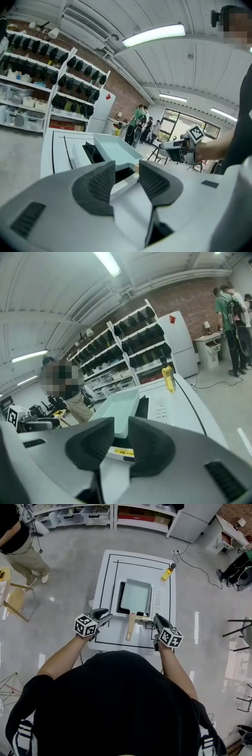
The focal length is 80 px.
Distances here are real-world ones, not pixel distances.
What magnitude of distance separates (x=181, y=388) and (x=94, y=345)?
7.044ft

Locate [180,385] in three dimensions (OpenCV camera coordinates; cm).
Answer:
(31.3, 4.1, 41.4)

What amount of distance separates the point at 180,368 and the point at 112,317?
240.6 cm

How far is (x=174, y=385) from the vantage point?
0.395 metres

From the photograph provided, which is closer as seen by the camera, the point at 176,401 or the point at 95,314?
the point at 176,401

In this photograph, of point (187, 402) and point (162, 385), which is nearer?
point (187, 402)

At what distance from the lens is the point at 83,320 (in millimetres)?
1884

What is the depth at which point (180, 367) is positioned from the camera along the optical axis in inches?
63.75

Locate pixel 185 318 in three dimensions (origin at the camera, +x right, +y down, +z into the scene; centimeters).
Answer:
(155.6, -154.2, 153.7)

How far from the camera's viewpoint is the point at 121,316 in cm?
207.5

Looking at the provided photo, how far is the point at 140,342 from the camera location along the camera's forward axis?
162.4 cm

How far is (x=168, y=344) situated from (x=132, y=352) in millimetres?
832

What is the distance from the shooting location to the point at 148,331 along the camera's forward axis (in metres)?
1.506

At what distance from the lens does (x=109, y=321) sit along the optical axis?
1645 mm

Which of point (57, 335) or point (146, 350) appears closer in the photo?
point (146, 350)

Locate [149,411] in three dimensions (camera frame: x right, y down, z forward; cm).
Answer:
(8.2, 11.6, 26.0)

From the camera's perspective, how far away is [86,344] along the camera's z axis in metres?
2.294

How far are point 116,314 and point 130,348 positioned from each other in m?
1.353

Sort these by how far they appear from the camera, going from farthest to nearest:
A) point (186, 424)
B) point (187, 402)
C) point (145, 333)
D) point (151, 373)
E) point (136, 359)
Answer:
point (151, 373) → point (136, 359) → point (145, 333) → point (187, 402) → point (186, 424)

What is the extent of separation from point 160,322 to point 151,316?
226 millimetres

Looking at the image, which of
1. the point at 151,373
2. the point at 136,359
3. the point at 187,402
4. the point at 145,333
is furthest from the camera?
the point at 151,373

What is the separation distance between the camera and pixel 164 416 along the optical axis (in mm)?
212

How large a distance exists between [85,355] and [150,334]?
6.235 ft
